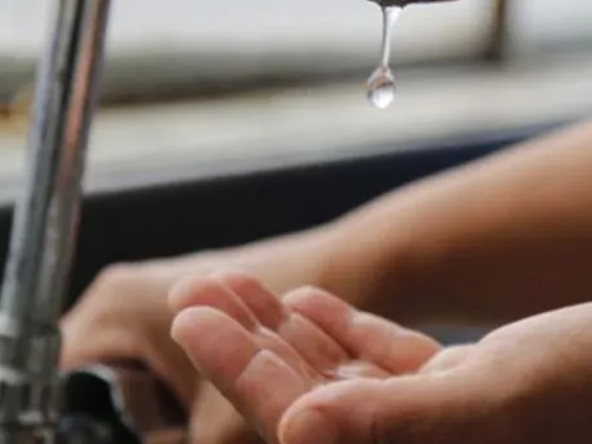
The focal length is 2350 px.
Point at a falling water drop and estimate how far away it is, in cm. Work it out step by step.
Location: (383, 68)
Edge pixels: (378, 109), (391, 5)
Size in pixels = sqrt((391 - 378)^2 + (109 - 5)^2) = 105 px
True size ≈ 2.4 cm
Distance from the camera = focal length * true size / size in pixels = 2350 * 2.4 / 105 = 53.7 cm
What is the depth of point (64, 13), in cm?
58.2
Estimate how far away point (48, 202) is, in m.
0.597
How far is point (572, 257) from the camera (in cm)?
67.8
